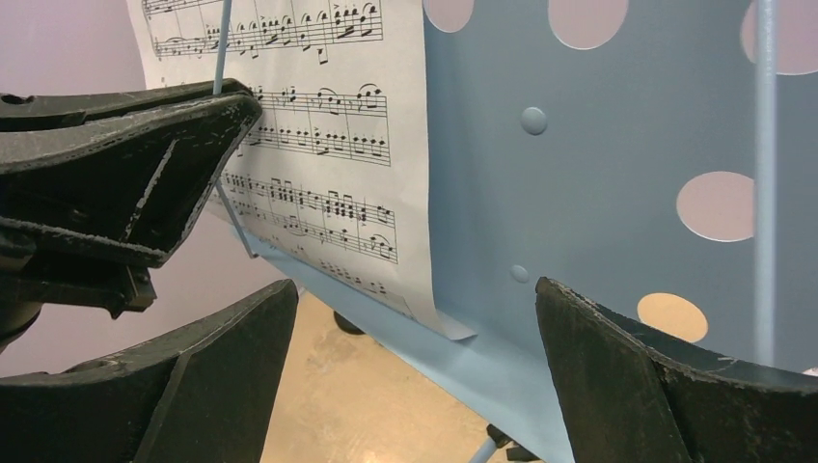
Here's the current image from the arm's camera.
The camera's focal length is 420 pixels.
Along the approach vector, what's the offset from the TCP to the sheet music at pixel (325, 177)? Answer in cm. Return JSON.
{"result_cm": 6.1}
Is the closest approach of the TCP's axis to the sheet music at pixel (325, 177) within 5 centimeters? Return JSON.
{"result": true}
